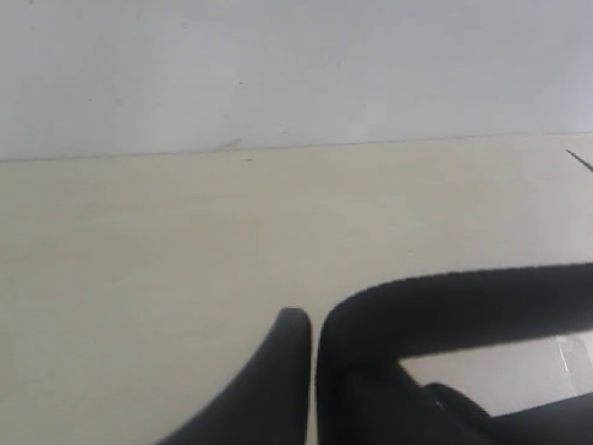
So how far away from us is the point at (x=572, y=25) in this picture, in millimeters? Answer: 767mm
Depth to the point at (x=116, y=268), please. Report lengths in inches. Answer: 15.7in
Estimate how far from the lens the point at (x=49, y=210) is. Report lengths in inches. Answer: 16.5in
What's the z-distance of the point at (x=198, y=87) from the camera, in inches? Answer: 19.6in
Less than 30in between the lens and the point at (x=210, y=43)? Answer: Yes
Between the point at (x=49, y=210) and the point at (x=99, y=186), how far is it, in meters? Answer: 0.048m
